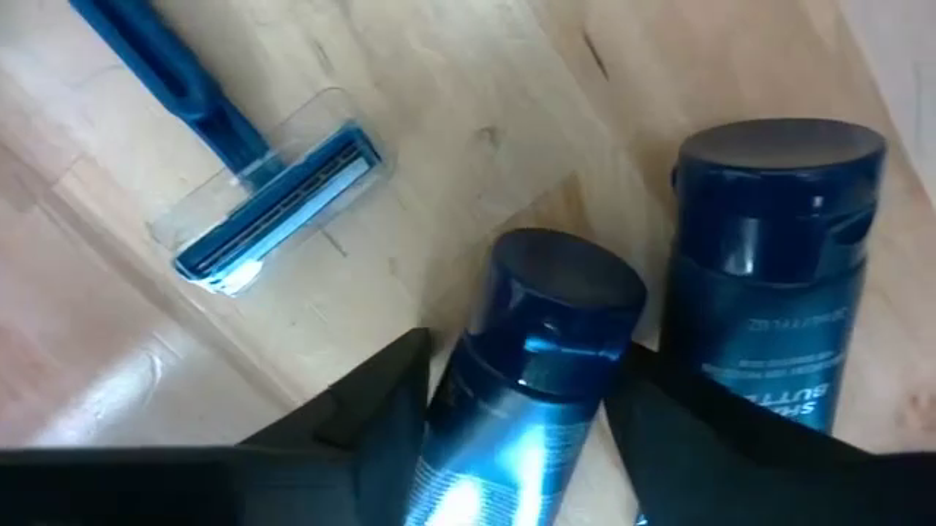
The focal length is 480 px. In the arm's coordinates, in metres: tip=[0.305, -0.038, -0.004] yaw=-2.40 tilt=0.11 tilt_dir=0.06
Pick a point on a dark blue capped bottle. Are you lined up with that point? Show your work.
Dark blue capped bottle: at (563, 314)
Going straight down, the gripper lands at: (515, 349)
Gap right in the picture ≈ 0.007 m
Gap up in the picture ≈ 0.021 m
Picture right, in the arm's axes = (cos(yaw), sin(yaw)) = (cos(-2.40), sin(-2.40)) = (-0.737, -0.675)
Picture up, in the arm's axes = (-sin(yaw), cos(yaw)) = (0.675, -0.737)
Move = gap right * picture right + gap up * picture up = 0.007 * (-0.737, -0.675) + 0.021 * (0.675, -0.737) = (0.009, -0.020) m
New position = tip + move = (0.305, -0.038) + (0.009, -0.020) = (0.314, -0.058) m
Distance to move = sqrt(0.009^2 + (-0.020)^2) = 0.022 m
Lined up (within 0.02 m)? 0.022 >= 0.02, so no
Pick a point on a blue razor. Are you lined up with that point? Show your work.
Blue razor: at (263, 219)
Going straight down, the gripper lands at: (515, 349)
Gap right in the picture ≈ -0.043 m
Gap up in the picture ≈ 0.035 m
Picture right, in the arm's axes = (cos(yaw), sin(yaw)) = (cos(-2.40), sin(-2.40)) = (-0.737, -0.675)
Picture up, in the arm's axes = (-sin(yaw), cos(yaw)) = (0.675, -0.737)
Move = gap right * picture right + gap up * picture up = -0.043 * (-0.737, -0.675) + 0.035 * (0.675, -0.737) = (0.055, 0.003) m
New position = tip + move = (0.305, -0.038) + (0.055, 0.003) = (0.360, -0.035) m
Distance to move = sqrt(0.055^2 + 0.003^2) = 0.055 m
Lined up (within 0.02 m)? 0.055 >= 0.02, so no
